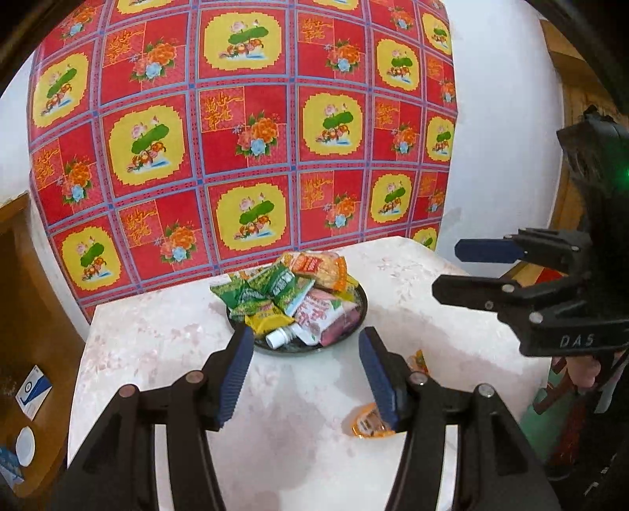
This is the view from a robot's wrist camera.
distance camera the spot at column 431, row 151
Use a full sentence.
The camera depth at the spot at column 431, row 151 is 45.0 centimetres.

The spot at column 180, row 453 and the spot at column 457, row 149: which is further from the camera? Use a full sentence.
Between the spot at column 180, row 453 and the spot at column 457, row 149, the more distant from the lens is the spot at column 457, row 149.

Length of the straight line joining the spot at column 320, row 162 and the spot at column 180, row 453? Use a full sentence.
As the crow flies, the spot at column 320, row 162 to the spot at column 180, row 453 is 40.8 centimetres.

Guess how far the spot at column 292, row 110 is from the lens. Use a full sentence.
The depth of the spot at column 292, row 110 is 31.1 centimetres.

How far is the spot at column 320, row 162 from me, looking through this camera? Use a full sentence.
The spot at column 320, row 162 is at a depth of 37.7 centimetres.

